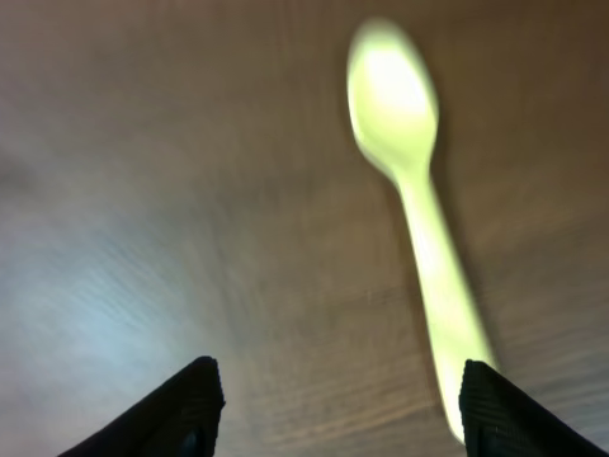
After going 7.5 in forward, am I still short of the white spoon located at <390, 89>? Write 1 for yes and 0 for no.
0
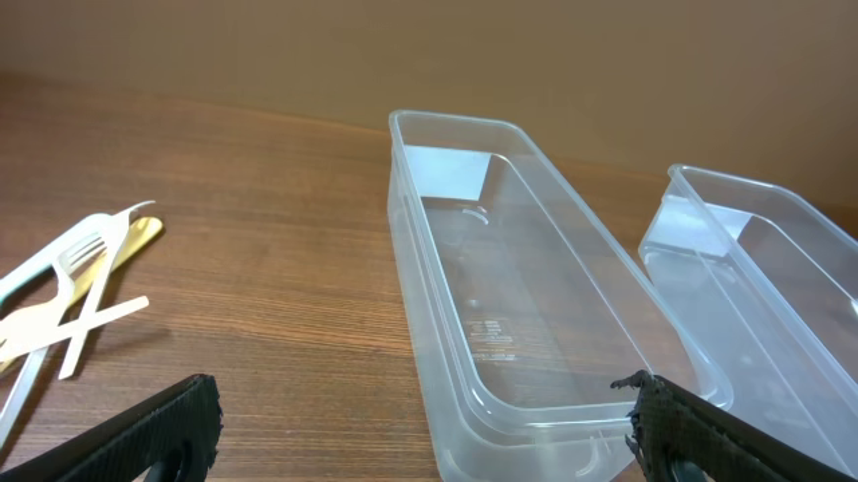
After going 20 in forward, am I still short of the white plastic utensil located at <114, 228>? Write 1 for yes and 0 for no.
0
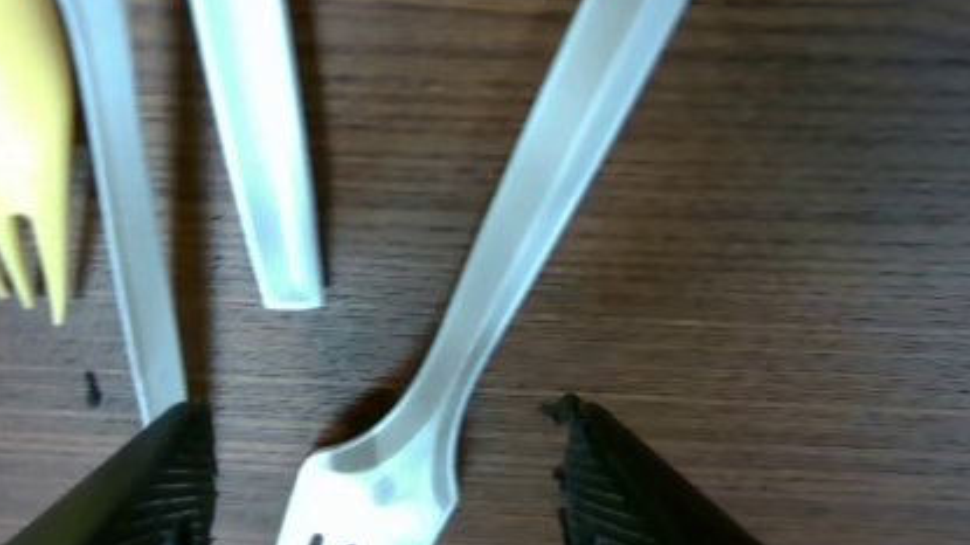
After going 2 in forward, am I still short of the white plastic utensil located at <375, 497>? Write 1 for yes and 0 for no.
0
